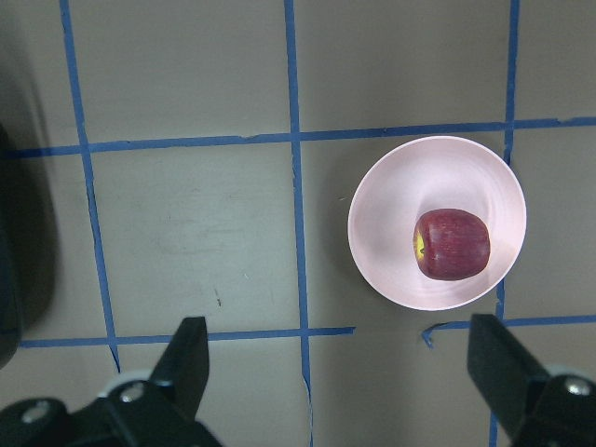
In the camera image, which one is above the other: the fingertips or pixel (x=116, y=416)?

the fingertips

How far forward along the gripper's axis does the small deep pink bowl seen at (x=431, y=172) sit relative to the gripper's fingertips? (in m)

0.35 m

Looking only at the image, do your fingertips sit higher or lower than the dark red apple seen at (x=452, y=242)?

lower

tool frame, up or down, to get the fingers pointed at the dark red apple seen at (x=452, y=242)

down

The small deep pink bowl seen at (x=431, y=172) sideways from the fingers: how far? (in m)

0.12 m right

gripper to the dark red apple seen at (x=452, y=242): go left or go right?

right

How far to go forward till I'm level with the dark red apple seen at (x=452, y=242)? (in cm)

27 cm

